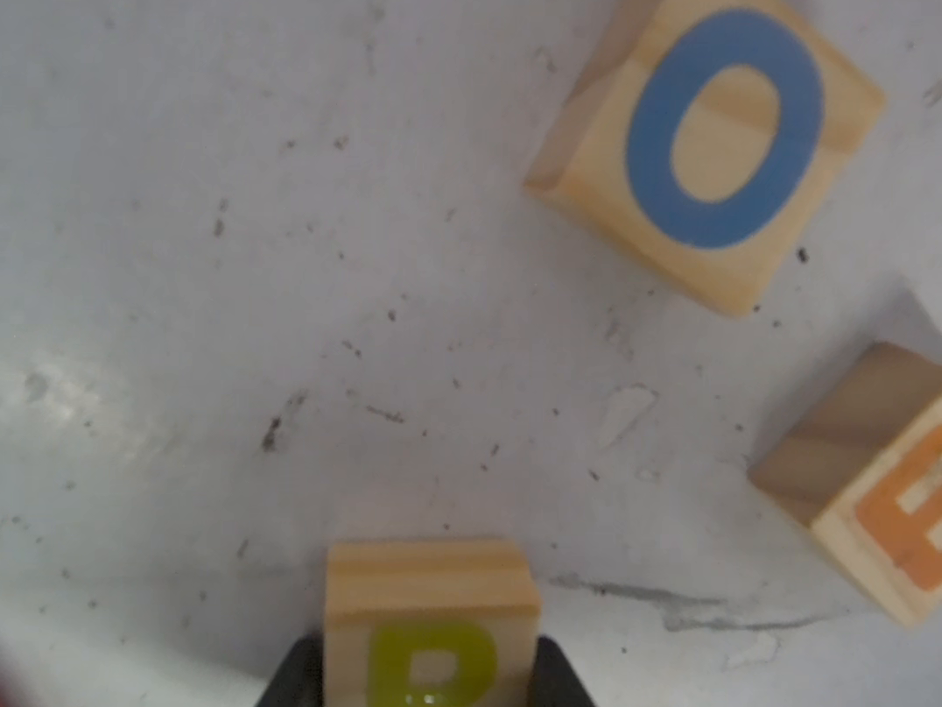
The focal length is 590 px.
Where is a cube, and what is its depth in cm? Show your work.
Location: (430, 627)
Edge pixels: (324, 659), (533, 659)
Apparent size = 533 - 324 = 209 px
Actual size ≈ 2.9 cm
Distance from the camera = focal length × actual size / apparent size = 590 × 2.9 / 209 = 8.2 cm
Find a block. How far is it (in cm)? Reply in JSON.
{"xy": [716, 116], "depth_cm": 6.7}
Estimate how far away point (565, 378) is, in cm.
8.9
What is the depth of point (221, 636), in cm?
9.3
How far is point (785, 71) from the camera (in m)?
0.067
